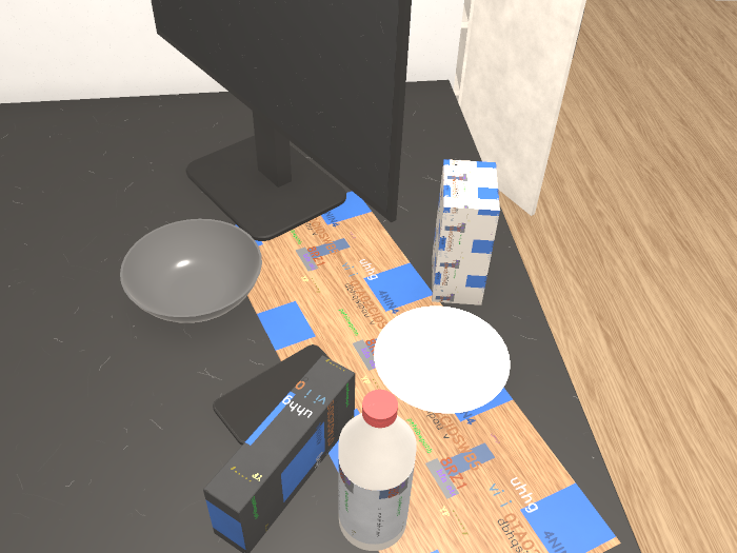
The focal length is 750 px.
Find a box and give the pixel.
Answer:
(464, 231)

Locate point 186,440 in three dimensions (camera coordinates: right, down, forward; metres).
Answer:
(-0.201, 0.182, 0.831)

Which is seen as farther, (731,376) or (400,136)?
(731,376)

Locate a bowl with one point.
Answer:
(191, 270)

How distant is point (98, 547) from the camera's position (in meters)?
0.744

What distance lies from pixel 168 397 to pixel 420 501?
31.2cm

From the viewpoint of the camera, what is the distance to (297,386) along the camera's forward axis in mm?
777

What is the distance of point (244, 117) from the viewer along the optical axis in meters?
1.277

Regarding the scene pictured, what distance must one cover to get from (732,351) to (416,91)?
1.046m

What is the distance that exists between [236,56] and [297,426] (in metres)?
0.541

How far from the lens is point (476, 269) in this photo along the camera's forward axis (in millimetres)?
939

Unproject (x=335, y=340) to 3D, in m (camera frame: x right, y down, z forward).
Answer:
(-0.041, 0.080, 0.937)

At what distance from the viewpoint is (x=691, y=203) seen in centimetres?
219.9

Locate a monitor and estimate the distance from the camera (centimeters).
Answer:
[295, 74], 92.1 centimeters

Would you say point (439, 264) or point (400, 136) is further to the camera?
point (439, 264)

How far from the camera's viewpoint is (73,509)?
0.771 m

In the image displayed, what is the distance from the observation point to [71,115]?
1268mm

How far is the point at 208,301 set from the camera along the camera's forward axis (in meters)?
0.971

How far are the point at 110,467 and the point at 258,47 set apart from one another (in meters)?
0.541

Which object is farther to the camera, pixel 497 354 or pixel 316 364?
pixel 497 354
